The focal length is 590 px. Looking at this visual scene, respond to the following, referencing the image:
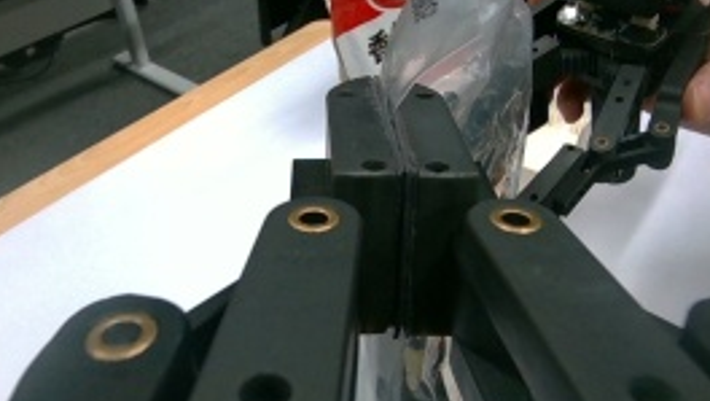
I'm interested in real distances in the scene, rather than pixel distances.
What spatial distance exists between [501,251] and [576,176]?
171mm

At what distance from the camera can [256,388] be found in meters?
0.06

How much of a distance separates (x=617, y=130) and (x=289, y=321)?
202 millimetres

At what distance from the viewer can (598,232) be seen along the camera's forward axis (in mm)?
455

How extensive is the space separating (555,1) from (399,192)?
0.23 m

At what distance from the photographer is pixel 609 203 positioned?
1.574 feet

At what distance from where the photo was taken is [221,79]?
68.9cm

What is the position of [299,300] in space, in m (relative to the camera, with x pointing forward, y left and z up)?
(0.065, 0.006, -0.011)

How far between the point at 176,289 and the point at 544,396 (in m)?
0.40

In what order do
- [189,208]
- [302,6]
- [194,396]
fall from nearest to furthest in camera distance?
[194,396], [189,208], [302,6]

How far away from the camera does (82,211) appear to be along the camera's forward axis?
1.633 ft

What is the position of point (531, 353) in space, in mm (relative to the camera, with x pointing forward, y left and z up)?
(63, -18, -16)

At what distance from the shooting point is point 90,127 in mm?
1755

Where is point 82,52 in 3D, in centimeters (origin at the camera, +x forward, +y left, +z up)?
(212.7, 102.6, 55.5)

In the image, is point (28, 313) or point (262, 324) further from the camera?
point (28, 313)

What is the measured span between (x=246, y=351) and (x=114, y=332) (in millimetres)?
15

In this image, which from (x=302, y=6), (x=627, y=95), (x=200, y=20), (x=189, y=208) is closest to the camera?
(x=627, y=95)

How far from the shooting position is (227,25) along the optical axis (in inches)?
88.65

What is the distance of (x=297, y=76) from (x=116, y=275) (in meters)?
0.31

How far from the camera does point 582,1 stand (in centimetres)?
26.5

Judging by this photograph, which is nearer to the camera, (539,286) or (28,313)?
(539,286)

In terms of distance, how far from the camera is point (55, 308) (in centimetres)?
42.0

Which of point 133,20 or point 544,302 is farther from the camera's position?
point 133,20
